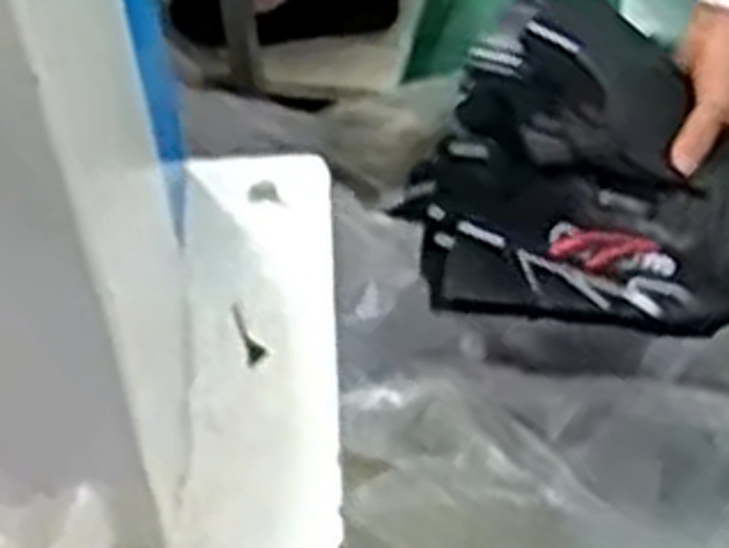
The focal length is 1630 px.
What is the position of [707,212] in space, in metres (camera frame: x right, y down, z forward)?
(0.239, -0.043, 1.127)

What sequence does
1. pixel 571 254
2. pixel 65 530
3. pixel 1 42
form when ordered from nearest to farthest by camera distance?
1. pixel 1 42
2. pixel 65 530
3. pixel 571 254

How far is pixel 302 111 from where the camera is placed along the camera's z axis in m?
1.542

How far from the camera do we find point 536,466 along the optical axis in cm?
118.9

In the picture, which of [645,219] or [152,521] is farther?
[645,219]

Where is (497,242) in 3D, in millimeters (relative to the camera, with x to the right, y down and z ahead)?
(95, -22, 1165)

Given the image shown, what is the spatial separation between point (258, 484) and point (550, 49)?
2.064 ft

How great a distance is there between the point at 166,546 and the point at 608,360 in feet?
2.457

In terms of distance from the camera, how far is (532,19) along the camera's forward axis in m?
1.161

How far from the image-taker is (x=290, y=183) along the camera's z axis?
714 mm

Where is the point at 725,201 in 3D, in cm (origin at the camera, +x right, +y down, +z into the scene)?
(25.1, -5.1, 112.2)

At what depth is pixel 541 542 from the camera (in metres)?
1.222

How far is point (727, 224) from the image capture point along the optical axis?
3.676ft

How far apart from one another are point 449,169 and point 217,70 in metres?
0.255

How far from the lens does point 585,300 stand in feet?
3.692

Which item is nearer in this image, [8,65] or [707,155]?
[8,65]

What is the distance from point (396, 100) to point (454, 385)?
14.90 inches

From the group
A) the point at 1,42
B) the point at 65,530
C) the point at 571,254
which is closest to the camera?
the point at 1,42

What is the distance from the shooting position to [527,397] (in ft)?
4.060

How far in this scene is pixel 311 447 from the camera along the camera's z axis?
2.010 feet

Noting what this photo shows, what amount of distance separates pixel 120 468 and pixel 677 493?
2.567 ft

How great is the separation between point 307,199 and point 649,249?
0.474 m

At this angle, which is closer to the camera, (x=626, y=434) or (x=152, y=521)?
(x=152, y=521)
